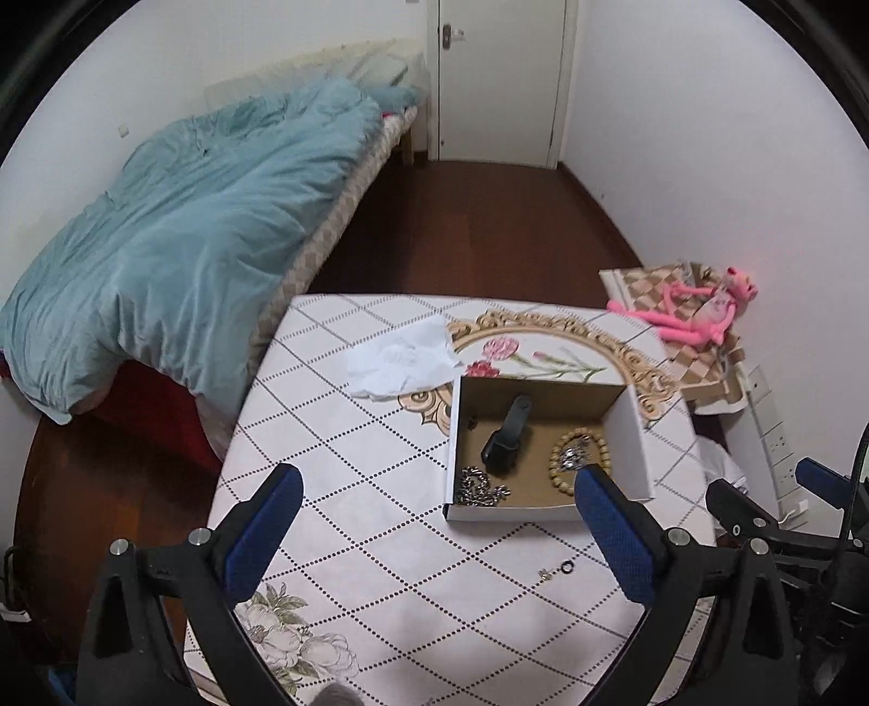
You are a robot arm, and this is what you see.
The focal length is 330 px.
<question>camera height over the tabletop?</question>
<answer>The lens's height over the tabletop is 31.4 centimeters.</answer>
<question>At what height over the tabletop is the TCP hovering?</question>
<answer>The tool tip's height over the tabletop is 18.8 centimeters.</answer>
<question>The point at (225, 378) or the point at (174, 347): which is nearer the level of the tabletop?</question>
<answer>Of the point at (225, 378) and the point at (174, 347), the point at (225, 378) is lower.</answer>
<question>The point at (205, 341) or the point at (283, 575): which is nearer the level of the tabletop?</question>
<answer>The one that's lower is the point at (283, 575).</answer>
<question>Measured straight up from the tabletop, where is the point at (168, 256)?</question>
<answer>The point at (168, 256) is 15.5 centimeters above the tabletop.</answer>
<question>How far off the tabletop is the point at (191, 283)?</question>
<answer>Relative to the tabletop, the height of the point at (191, 283) is 12.4 centimeters.</answer>
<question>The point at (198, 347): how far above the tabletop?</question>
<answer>The point at (198, 347) is 7.8 centimeters above the tabletop.</answer>
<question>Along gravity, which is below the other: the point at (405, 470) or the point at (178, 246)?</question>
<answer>The one that's lower is the point at (405, 470).</answer>
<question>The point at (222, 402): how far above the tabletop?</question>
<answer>The point at (222, 402) is 1.6 centimeters above the tabletop.</answer>
